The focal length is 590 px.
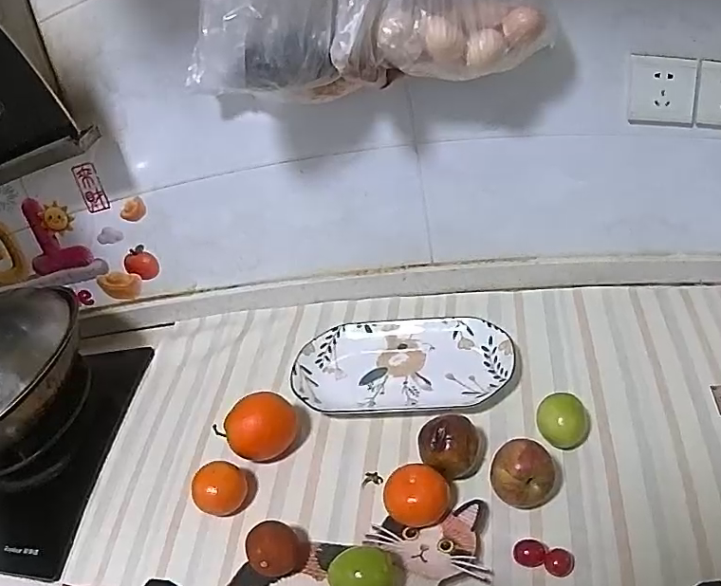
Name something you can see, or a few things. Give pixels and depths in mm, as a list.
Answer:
- dark red fruit [448, 445]: 563 mm
- stove [78, 457]: 728 mm
- green fruit [563, 421]: 572 mm
- striped cloth [676, 362]: 652 mm
- reddish apple [526, 473]: 516 mm
- brownish-red fruit [276, 547]: 518 mm

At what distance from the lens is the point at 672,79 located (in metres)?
0.607

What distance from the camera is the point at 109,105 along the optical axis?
72.1 centimetres

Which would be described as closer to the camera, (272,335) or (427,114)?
(427,114)

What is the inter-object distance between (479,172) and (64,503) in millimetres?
687

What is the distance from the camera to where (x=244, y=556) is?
562 mm

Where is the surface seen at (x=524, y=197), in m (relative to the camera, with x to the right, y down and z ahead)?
(0.211, -0.131, 0.750)

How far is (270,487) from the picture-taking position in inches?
24.74

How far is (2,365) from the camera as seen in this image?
0.662 m

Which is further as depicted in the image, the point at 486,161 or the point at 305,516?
the point at 486,161

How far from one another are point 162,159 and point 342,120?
0.830 ft

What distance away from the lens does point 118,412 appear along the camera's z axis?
2.574 feet

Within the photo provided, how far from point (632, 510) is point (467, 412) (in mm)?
220

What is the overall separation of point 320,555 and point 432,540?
4.53 inches

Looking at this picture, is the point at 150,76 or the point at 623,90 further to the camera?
the point at 150,76

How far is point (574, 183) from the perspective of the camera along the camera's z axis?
72.4cm

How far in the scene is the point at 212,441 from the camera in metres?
0.706

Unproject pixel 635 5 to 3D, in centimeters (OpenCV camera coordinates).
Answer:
(29.3, -34.9, 56.5)
